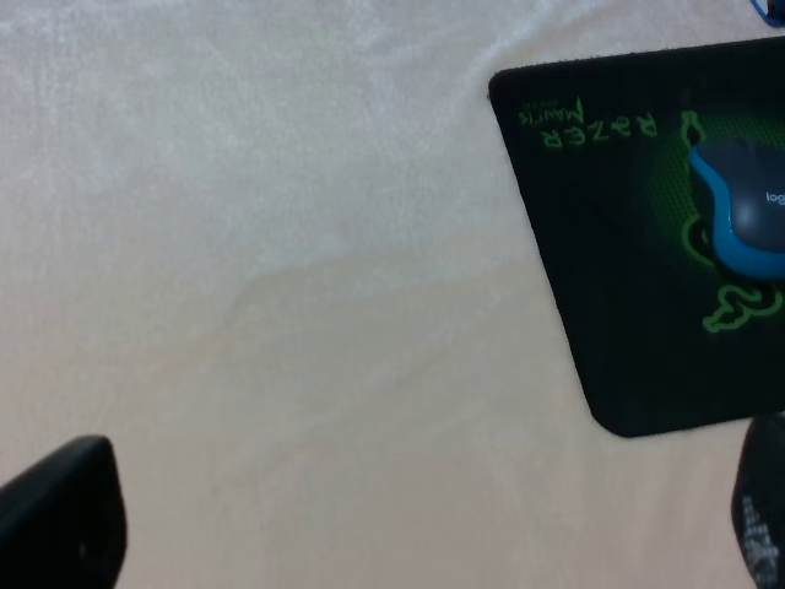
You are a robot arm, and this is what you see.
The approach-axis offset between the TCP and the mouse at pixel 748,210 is 10.6 inches.
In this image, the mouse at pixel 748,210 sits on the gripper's right.
